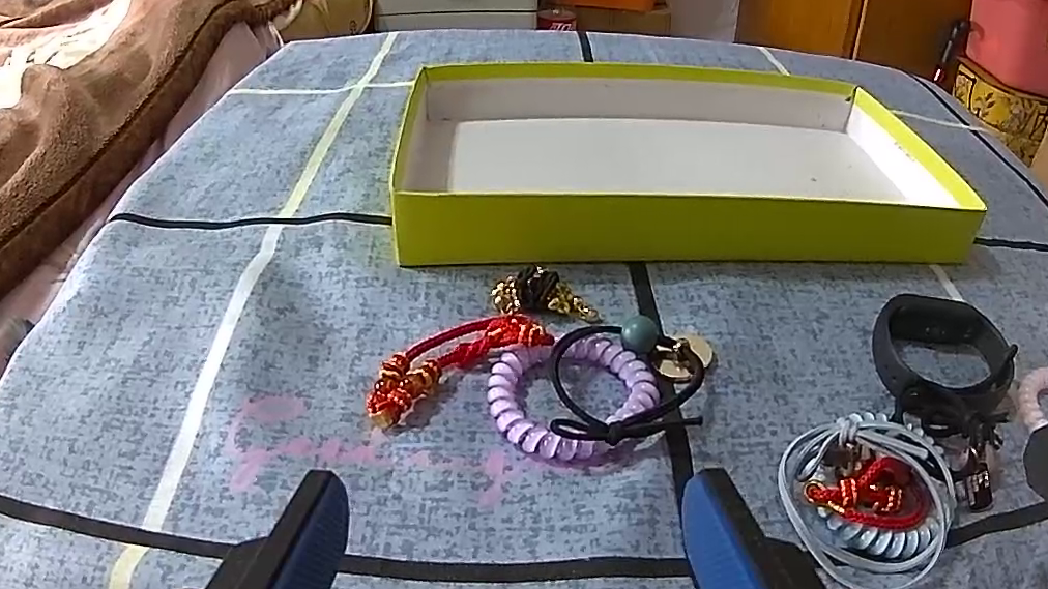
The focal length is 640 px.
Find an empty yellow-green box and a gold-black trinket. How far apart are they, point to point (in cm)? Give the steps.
Empty yellow-green box: at (678, 230), depth ≈ 24.4 cm
Gold-black trinket: at (539, 292), depth ≈ 22.9 cm
Gap in the image plane ≈ 6.1 cm
Depth gap = 24.4 - 22.9 = 1.5 cm
Distance = √(gap in the image plane² + depth gap²) = √(6.1² + 1.5²) = 6.3 cm
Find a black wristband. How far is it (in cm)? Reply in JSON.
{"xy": [942, 344], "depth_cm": 22.0}
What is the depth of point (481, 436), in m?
0.192
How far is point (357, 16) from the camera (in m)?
1.282
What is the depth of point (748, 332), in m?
0.223
